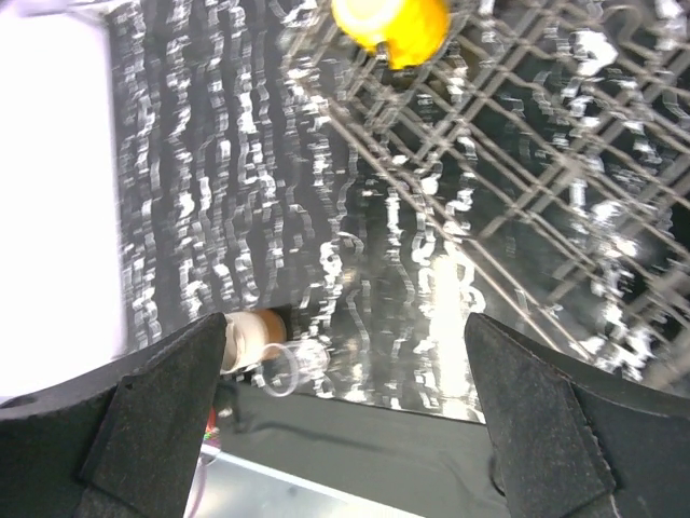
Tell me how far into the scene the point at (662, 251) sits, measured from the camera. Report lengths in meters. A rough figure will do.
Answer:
approx. 0.34 meters
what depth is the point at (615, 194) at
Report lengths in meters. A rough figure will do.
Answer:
approx. 0.36 meters
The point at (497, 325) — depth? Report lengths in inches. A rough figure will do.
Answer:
approx. 5 inches
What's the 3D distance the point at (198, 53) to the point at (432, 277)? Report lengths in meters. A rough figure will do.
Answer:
approx. 0.54 meters
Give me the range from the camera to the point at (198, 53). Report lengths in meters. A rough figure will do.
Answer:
approx. 0.68 meters
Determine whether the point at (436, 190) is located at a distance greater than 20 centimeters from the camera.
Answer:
yes
